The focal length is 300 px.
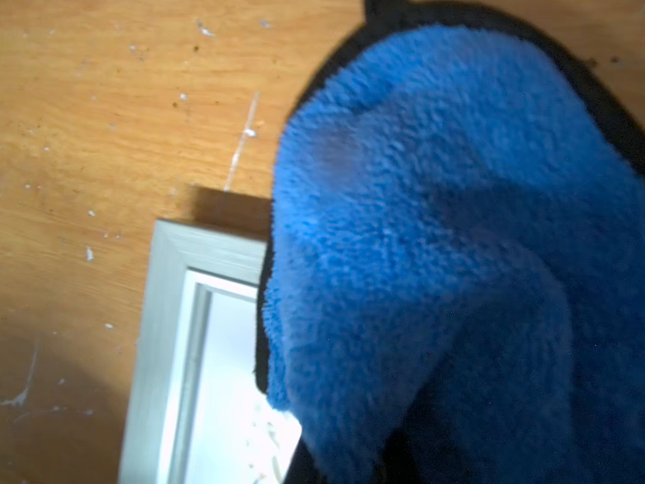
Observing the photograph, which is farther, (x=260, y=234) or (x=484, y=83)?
(x=260, y=234)

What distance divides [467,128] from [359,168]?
0.108ft

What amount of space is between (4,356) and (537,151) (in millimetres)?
289

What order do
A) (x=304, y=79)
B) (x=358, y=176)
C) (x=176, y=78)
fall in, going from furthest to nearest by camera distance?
(x=176, y=78) > (x=304, y=79) > (x=358, y=176)

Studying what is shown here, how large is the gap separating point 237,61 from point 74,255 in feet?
0.437

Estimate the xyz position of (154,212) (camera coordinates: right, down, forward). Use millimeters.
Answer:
(-84, -14, 155)

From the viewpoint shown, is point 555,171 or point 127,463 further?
point 127,463

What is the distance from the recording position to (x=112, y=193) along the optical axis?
16.5cm

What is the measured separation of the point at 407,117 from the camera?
80mm

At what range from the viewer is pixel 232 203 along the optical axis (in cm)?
14.1

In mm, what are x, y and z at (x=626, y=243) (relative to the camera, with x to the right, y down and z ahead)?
(86, 0, 83)

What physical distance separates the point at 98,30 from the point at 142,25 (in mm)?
32

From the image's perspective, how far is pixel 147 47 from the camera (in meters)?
0.157

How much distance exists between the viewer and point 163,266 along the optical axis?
14.0 centimetres

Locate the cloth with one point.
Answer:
[440,243]

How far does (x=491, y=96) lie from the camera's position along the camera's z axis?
0.081 meters

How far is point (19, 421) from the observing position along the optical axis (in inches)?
7.38

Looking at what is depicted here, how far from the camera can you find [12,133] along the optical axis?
0.628ft
